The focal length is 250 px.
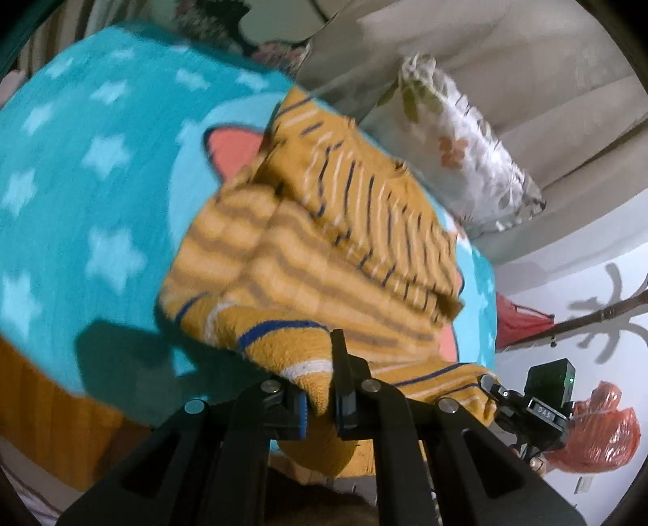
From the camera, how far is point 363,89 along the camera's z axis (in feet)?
1.254

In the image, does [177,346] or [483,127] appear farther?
[483,127]

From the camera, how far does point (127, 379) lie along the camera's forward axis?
13.3cm

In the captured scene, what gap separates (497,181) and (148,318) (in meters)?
0.625

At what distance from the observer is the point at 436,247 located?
1.150 ft

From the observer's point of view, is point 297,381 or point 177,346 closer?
point 297,381

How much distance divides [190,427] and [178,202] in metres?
0.200

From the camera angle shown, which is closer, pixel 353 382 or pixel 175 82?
pixel 353 382

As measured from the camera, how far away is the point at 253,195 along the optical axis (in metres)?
0.225

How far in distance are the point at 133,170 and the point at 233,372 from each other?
208 millimetres

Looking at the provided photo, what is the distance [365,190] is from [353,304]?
141 mm

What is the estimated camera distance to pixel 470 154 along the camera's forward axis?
386 millimetres

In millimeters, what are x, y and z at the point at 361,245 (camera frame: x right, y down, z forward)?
(44, -26, 263)

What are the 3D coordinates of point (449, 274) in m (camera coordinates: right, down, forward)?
(0.202, 0.008, 0.354)

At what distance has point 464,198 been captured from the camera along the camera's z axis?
476 mm

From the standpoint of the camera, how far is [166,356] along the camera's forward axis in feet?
0.517

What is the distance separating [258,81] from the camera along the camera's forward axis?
30.8cm

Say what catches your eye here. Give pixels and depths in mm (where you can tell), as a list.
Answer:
- small mustard-yellow sweater [324, 251]: 243 mm
- red plastic bag [599, 436]
- coat stand [608, 311]
- teal blanket [81, 182]
